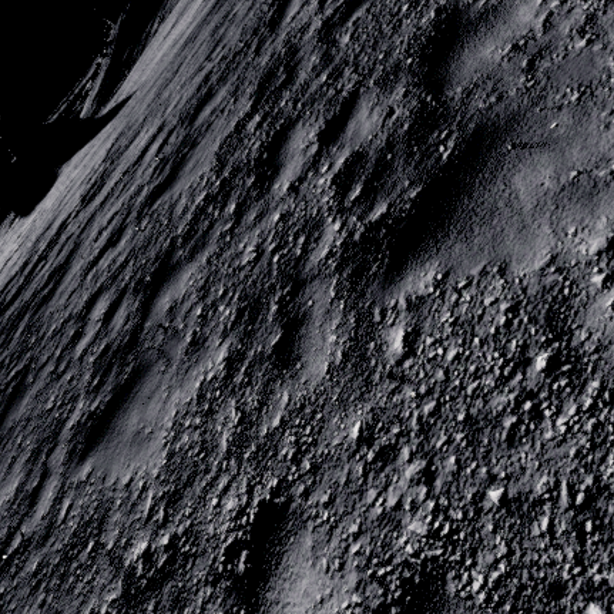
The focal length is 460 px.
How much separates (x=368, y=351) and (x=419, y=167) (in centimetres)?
143

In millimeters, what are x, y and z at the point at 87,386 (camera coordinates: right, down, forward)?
(-2682, 1005, 6036)

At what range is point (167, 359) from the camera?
15.6 feet

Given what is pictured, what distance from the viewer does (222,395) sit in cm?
374

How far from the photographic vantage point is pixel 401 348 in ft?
8.56

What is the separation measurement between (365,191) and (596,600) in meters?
2.94

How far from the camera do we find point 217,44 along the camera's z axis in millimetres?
10314

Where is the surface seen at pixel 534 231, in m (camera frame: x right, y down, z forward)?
(1.21, -0.40, 2.30)

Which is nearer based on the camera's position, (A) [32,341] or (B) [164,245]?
(B) [164,245]

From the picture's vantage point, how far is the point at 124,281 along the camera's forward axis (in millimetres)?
6876

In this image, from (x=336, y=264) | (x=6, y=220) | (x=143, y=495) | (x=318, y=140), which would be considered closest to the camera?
(x=336, y=264)

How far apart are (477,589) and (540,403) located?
0.80 meters

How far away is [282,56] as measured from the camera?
21.7ft

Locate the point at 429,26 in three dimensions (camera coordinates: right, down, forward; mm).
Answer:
(1116, -2521, 4053)

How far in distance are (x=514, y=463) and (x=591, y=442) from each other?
32 centimetres

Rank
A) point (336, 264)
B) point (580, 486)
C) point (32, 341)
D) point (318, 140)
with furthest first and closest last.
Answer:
point (32, 341) → point (318, 140) → point (336, 264) → point (580, 486)

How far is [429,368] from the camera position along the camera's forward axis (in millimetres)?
2397

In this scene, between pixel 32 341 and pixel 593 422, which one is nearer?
pixel 593 422

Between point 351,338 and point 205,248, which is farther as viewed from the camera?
point 205,248

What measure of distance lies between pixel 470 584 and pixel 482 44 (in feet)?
11.7

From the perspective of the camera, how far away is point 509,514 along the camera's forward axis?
5.80ft

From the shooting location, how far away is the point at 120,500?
13.7 feet

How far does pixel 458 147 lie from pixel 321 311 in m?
1.48
